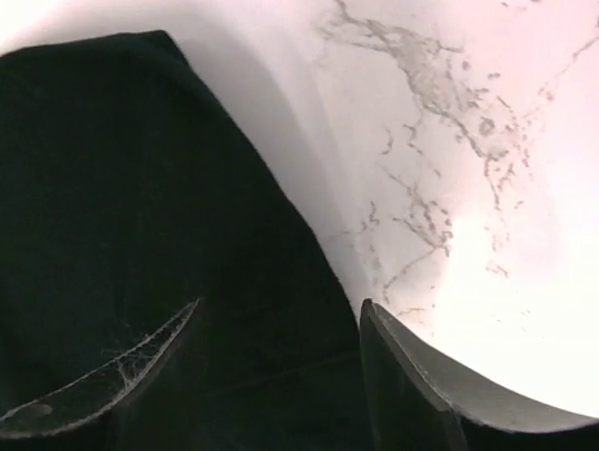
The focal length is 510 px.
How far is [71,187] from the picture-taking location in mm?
166

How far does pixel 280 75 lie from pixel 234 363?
9.5 cm

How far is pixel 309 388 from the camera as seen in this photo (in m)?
0.171

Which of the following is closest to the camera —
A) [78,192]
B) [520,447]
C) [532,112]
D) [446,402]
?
[520,447]

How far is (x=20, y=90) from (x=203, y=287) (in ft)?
0.281

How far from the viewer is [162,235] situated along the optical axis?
0.541 ft

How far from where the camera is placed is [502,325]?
6.28 inches

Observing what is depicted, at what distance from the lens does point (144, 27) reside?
0.508 feet

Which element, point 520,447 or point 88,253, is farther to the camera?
point 88,253

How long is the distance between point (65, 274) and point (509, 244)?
0.148 m

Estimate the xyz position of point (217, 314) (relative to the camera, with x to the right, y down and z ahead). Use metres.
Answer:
(-0.027, 0.030, 0.168)

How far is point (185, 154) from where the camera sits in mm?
156

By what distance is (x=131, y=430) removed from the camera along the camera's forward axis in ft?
0.251

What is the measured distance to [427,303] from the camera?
0.162m

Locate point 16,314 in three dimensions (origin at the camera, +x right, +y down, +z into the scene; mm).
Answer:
(-106, 33, 184)

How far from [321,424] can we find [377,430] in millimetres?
56

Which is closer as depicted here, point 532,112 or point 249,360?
point 532,112

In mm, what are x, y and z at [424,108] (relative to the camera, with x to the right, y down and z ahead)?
(36, -34, 148)

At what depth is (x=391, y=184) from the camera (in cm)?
15.4

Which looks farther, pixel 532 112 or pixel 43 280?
pixel 43 280

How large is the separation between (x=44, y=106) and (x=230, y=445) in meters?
0.132

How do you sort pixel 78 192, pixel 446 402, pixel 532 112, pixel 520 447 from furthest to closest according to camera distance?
pixel 78 192, pixel 532 112, pixel 446 402, pixel 520 447

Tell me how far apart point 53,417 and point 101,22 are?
0.128 m
